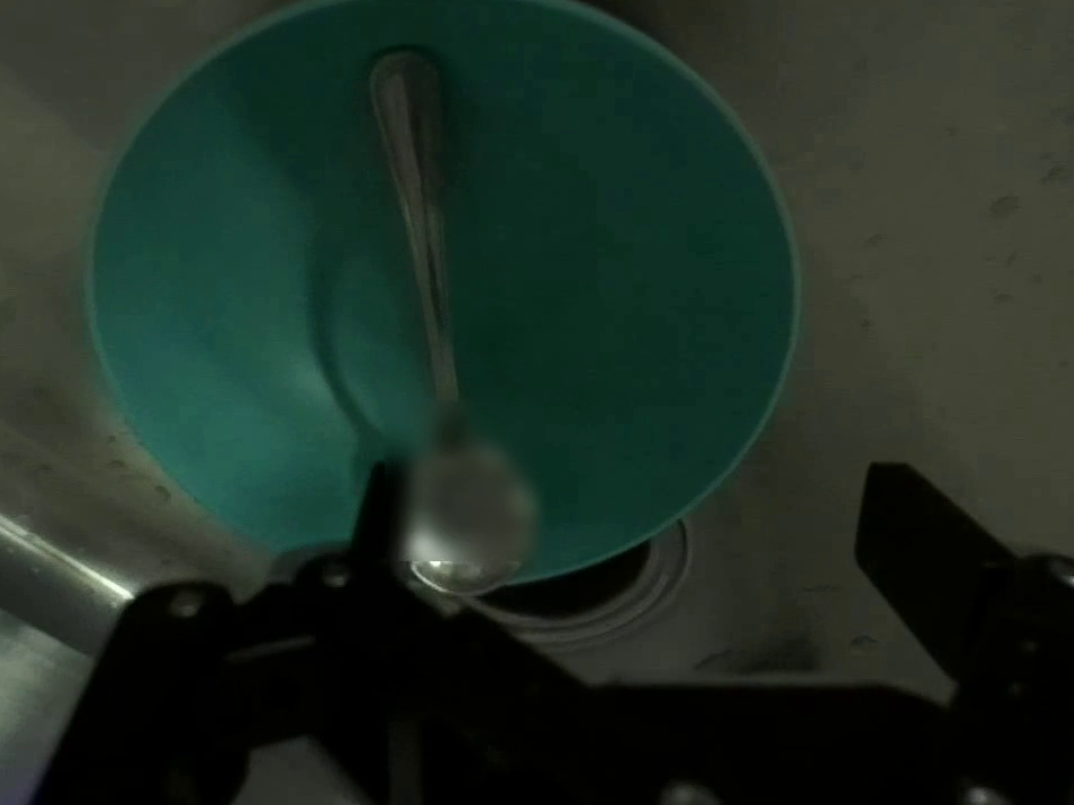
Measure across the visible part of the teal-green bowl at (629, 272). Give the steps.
Real size ≈ 16.4 cm
Edges: (97, 232), (798, 320)
Apparent size = √((798 - 97)² + (320 - 232)²) = 707 px
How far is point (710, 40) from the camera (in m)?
0.226
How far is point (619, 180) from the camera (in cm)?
21.8
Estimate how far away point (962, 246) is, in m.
0.256
